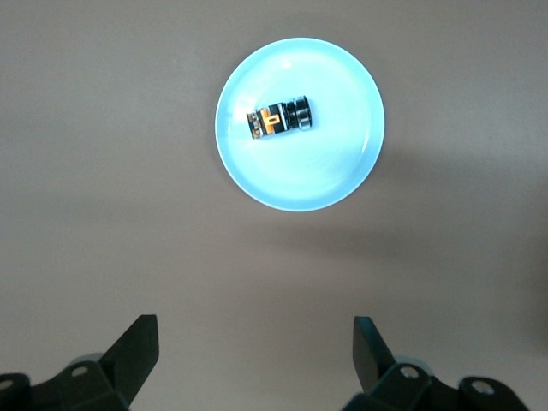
Query: For a 15 cm opening, is the blue plate at 294,170 narrow enough?
A) No
B) Yes
Result: A
Query: Quick one: depth of the blue plate at 294,170?
A) 72.1 cm
B) 38.9 cm
Result: B
